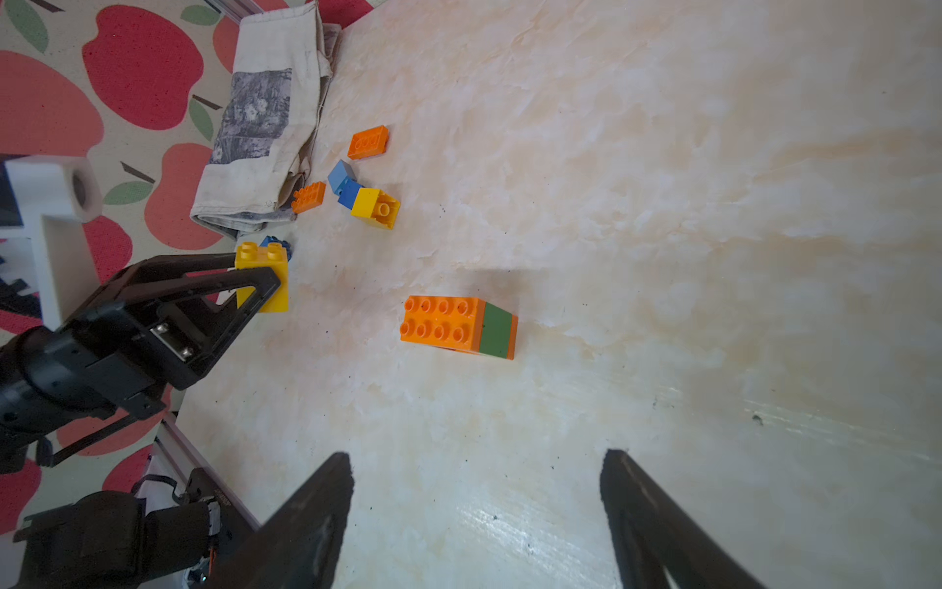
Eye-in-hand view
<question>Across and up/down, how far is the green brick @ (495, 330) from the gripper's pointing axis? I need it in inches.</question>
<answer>0.5 in to the right; 1.6 in down</answer>
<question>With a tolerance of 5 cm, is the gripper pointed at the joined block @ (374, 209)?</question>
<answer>no</answer>
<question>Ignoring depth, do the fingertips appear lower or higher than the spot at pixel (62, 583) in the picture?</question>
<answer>higher</answer>
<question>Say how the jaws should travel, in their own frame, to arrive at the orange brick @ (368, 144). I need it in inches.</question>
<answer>5.6 in to the left; 1.9 in up; 15.7 in forward</answer>
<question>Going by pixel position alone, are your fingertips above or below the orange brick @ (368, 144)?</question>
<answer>below</answer>
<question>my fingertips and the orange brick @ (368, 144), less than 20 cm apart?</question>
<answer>no</answer>
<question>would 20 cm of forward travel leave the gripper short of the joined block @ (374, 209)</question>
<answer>yes</answer>
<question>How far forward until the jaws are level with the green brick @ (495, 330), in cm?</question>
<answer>roughly 13.0 cm</answer>
